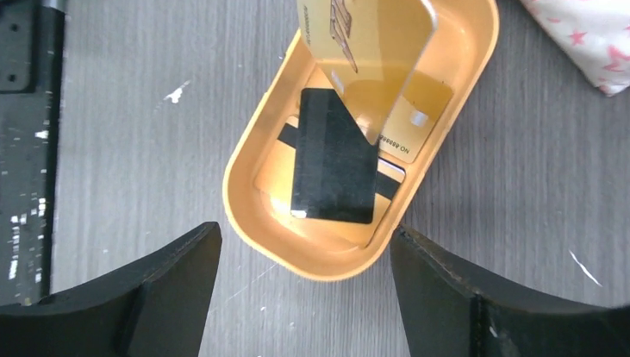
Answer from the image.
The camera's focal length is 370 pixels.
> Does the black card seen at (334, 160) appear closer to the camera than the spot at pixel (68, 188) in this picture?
Yes.
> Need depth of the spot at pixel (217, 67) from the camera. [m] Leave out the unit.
0.270
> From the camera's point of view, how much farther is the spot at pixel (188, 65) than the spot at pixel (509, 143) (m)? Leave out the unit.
0.041
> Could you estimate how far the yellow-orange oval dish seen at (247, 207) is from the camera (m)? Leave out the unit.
0.244
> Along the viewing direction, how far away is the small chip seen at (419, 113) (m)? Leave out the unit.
0.236
